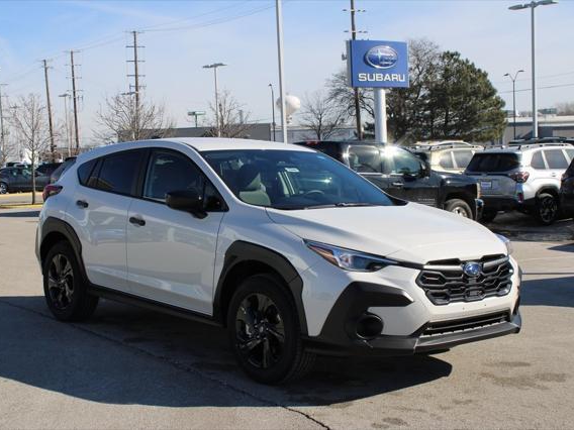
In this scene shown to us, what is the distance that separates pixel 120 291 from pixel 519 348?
353cm

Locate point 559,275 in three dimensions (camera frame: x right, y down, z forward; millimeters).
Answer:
(3781, 835, 9876)

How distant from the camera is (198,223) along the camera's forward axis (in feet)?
17.9

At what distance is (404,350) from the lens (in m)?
4.50

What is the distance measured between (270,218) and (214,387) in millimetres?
1270

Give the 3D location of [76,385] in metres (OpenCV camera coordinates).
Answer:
(-1.54, 1.24, 5.18)

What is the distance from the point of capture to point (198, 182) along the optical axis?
5.72 metres

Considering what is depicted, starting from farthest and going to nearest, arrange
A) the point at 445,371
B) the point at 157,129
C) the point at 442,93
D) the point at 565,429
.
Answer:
the point at 442,93
the point at 157,129
the point at 445,371
the point at 565,429

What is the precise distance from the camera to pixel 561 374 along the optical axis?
5.41 m

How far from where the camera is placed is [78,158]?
24.3ft

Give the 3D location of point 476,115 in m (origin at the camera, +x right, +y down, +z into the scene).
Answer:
(16.68, -8.77, 62.60)

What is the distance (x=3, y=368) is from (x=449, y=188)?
33.1 feet

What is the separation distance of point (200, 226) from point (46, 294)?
2.71 m

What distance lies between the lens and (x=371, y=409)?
183 inches

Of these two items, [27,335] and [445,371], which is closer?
[445,371]

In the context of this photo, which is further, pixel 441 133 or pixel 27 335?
pixel 441 133

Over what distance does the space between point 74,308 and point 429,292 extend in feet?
12.7

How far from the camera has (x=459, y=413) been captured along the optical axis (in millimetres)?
4579

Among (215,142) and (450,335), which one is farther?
(215,142)

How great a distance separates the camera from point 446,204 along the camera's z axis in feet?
45.7

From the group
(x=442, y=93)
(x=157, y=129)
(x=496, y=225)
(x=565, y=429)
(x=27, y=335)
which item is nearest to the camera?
(x=565, y=429)

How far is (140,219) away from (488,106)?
6066 cm

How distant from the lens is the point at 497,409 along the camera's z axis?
4658 mm
